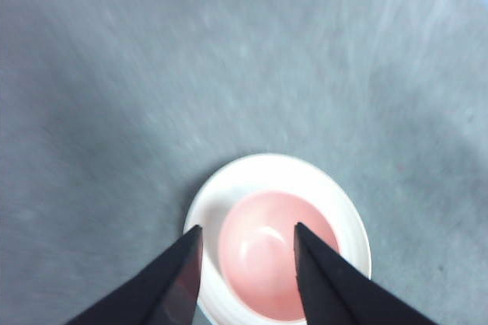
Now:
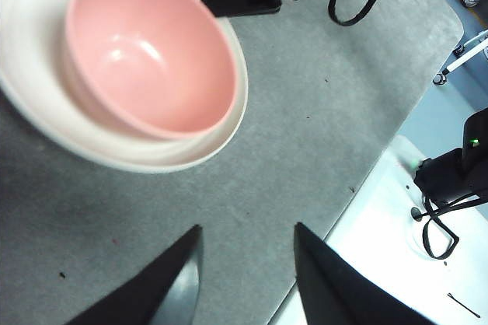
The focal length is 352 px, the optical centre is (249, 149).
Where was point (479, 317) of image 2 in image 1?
out of view
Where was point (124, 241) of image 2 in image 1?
out of view
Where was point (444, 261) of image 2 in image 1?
out of view
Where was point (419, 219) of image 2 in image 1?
out of view
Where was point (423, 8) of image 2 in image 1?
out of view
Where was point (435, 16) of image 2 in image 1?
out of view
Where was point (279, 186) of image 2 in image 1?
out of view
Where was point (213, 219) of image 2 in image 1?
out of view
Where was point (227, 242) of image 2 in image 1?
out of view
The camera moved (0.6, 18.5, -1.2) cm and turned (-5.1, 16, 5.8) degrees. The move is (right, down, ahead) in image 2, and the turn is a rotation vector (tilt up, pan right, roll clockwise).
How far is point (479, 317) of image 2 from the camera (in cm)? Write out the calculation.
Same point in image 1: out of view, so can't triangulate
Depth by eye ≈ 45.5 cm
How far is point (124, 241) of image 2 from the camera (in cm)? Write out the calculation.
Same point in image 1: out of view, so can't triangulate
Depth by eye ≈ 29.5 cm
